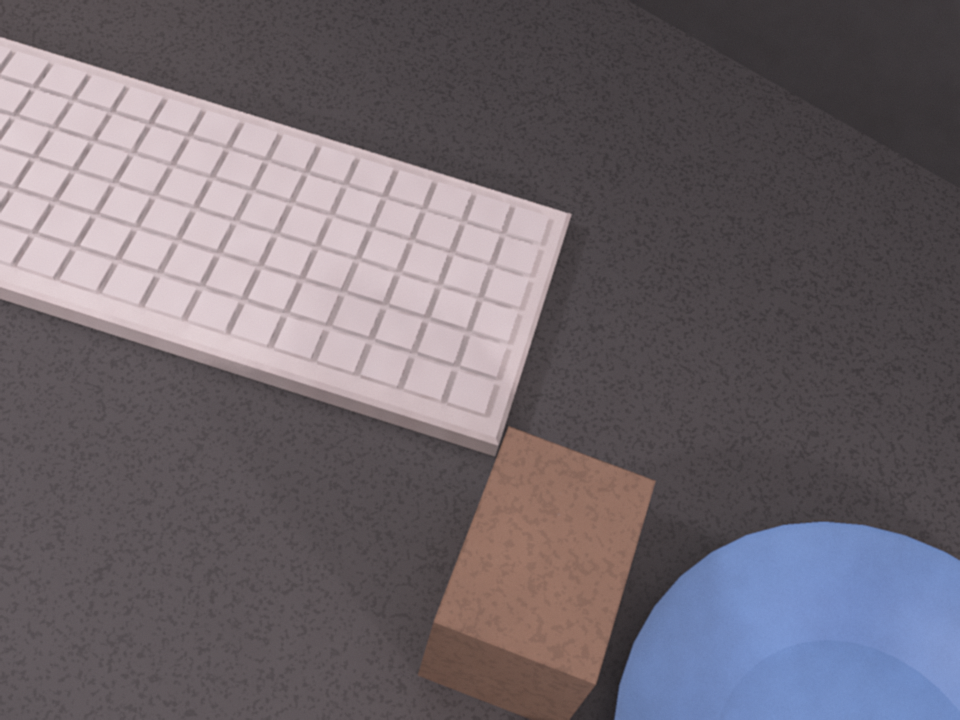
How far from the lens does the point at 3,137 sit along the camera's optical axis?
527 millimetres

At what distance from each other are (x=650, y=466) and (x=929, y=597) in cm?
12.2

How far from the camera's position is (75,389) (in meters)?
0.49

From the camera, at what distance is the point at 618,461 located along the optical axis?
502mm

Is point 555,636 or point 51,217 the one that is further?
point 51,217

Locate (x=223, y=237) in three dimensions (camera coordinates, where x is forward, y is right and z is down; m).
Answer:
(0.516, -0.113, -0.054)

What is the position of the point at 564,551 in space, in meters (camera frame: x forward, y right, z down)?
(0.409, 0.029, 0.067)

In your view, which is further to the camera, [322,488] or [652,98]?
[652,98]

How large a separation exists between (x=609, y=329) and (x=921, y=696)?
0.657 ft

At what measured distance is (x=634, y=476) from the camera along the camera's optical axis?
0.43 meters

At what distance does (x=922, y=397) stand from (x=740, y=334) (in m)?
0.09

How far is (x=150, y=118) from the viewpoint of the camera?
0.55m

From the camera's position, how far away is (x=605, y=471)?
16.84 inches

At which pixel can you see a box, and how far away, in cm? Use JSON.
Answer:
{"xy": [538, 579], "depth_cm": 40.3}

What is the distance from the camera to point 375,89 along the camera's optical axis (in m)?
0.59

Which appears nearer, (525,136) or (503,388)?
(503,388)

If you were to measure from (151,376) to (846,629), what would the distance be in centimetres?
30.3

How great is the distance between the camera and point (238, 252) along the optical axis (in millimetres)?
512
